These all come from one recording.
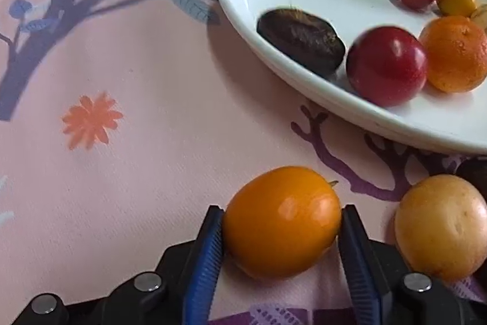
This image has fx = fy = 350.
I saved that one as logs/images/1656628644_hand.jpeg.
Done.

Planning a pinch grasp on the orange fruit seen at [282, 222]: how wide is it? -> 0.041 m.
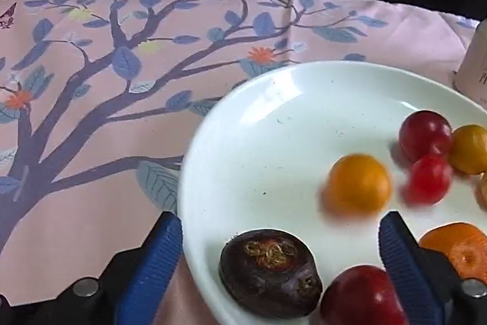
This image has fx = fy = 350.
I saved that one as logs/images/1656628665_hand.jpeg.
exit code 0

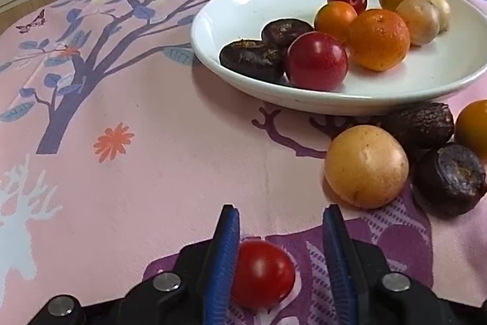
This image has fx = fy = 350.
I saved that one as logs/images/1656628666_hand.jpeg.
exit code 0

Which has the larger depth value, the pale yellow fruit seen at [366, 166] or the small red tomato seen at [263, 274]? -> The pale yellow fruit.
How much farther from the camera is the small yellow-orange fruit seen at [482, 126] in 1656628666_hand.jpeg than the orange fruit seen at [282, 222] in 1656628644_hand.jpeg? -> 0.066 m.
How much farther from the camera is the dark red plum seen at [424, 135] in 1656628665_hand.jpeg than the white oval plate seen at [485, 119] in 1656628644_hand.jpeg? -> 0.033 m.
